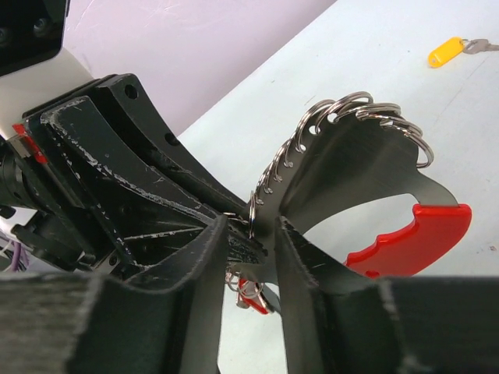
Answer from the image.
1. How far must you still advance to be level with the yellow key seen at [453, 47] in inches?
Approximately 11.9 in
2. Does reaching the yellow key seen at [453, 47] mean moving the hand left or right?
Right
